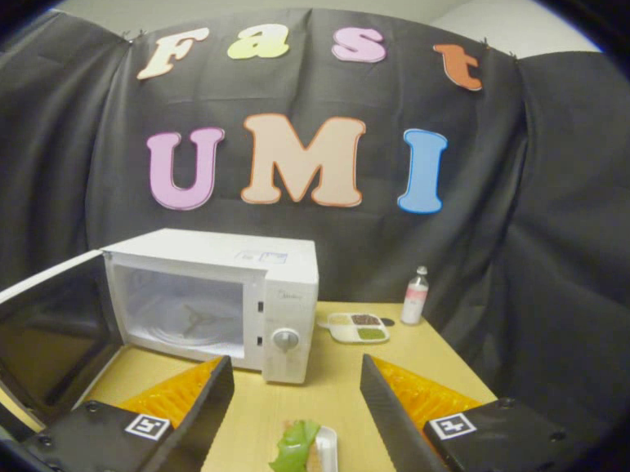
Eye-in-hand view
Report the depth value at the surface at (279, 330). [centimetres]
38.7
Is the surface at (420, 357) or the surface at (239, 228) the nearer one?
surface at (420, 357)
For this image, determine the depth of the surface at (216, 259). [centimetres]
42.6
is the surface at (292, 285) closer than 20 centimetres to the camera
no
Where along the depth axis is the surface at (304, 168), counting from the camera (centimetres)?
78.4
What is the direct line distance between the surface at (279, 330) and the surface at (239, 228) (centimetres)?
50.0
